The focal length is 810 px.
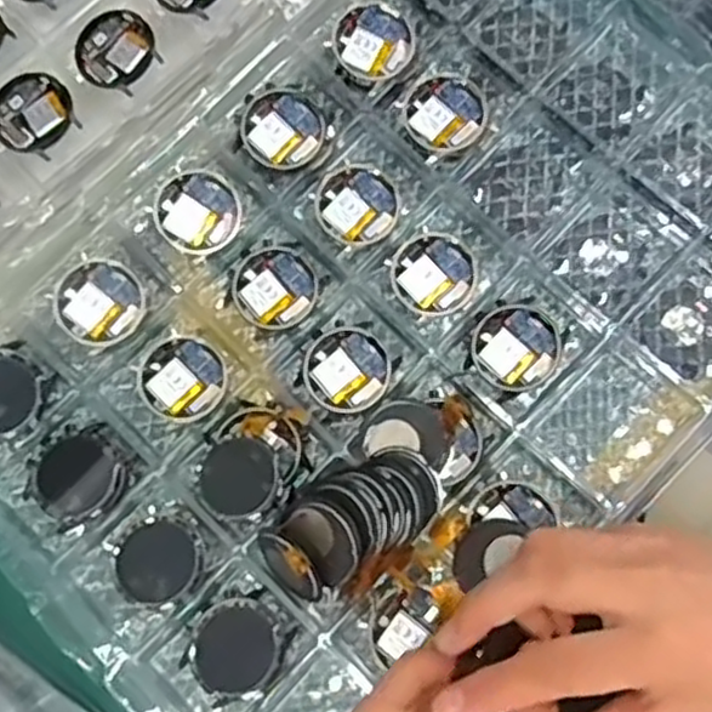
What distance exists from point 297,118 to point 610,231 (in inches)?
7.07

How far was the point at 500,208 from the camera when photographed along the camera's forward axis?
1.437 ft

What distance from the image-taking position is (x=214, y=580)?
0.405 meters

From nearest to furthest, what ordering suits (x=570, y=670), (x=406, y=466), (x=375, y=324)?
(x=570, y=670) < (x=406, y=466) < (x=375, y=324)

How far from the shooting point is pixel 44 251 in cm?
43.7

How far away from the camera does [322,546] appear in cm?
38.3

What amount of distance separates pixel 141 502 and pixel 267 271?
0.136 metres

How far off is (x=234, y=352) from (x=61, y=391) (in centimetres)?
9.0

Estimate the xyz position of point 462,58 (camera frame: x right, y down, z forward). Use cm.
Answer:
(6.0, -16.7, 45.6)

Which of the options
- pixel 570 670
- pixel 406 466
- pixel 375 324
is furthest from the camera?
pixel 375 324

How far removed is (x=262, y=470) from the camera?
40.1 centimetres

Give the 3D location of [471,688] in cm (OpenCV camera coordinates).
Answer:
(4.2, 11.9, 29.1)

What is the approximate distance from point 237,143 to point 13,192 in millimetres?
119

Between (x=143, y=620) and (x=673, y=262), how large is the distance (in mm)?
325

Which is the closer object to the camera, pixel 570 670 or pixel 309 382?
pixel 570 670

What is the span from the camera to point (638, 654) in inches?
10.99

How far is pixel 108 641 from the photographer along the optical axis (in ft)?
1.271

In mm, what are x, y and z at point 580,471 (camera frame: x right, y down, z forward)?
(114, 58, 408)

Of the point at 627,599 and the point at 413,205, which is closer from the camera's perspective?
the point at 627,599

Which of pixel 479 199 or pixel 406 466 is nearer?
pixel 406 466

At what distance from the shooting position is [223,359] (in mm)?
434

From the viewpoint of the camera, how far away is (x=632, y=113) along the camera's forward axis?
441mm

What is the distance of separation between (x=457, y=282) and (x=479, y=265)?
0.019m
